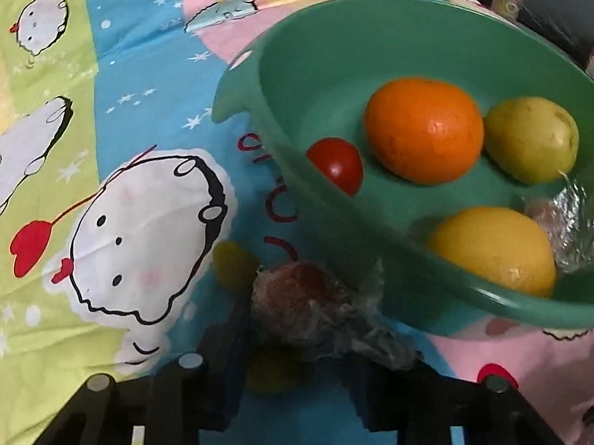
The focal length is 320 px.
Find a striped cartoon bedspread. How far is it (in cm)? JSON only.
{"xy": [44, 145], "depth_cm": 19.7}
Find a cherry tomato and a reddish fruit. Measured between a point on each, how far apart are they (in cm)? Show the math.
Cherry tomato: pixel (336, 165), depth ~ 14.1 cm
Reddish fruit: pixel (301, 303), depth ~ 10.0 cm
Offset in the image plane ~ 5.5 cm
Depth offset = 14.1 - 10.0 = 4.1 cm
Straight-line distance = sqrt(offset in the image plane**2 + depth offset**2) = sqrt(5.5**2 + 4.1**2) = 6.9 cm
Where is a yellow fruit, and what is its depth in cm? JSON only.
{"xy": [495, 247], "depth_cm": 9.2}
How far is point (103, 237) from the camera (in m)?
0.15
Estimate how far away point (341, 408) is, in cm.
10.7
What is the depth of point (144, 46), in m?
0.29
